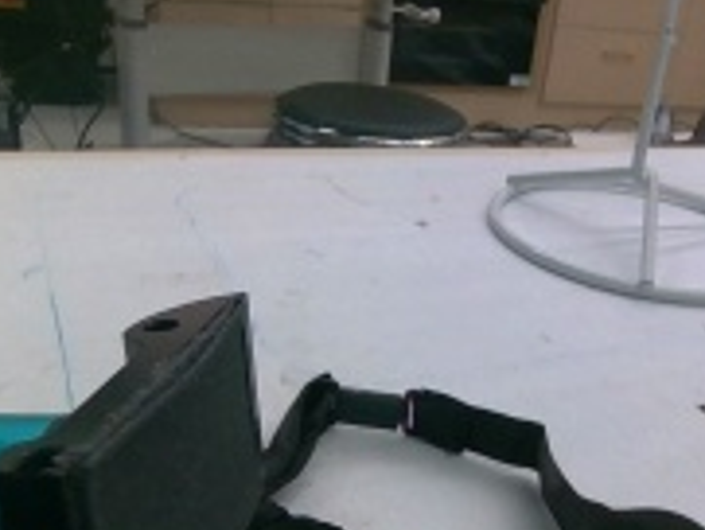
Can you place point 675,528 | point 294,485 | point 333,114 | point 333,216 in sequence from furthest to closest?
point 333,114 > point 333,216 > point 294,485 > point 675,528

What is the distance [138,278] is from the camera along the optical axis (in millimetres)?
296

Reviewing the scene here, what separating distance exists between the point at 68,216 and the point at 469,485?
0.202 m

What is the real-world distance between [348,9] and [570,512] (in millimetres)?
2442

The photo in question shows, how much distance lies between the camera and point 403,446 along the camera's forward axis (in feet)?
0.720

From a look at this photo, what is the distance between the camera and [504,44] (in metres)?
2.801

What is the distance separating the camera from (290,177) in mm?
402

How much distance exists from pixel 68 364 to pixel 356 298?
9.4cm

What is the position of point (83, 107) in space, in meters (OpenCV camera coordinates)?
(-0.740, -0.443, 2.574)

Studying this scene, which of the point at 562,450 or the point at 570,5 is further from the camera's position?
the point at 570,5

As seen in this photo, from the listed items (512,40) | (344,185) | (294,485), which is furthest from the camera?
(512,40)

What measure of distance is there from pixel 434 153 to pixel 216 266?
185 mm

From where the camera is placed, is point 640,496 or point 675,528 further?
point 640,496

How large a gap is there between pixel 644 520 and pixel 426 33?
264.5cm

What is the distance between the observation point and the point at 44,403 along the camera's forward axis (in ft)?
0.749

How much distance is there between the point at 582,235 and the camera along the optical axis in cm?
36.9

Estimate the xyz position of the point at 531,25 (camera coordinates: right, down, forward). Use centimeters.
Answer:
(60.4, -80.2, 280.4)

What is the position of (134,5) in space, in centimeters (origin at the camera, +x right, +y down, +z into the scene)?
(-40.2, -49.1, 172.3)

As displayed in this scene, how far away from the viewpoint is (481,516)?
195 mm

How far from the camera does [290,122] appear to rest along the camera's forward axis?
134.2cm

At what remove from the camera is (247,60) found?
1.843 m

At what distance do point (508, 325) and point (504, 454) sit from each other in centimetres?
8.1

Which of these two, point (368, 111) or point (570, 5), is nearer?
point (368, 111)
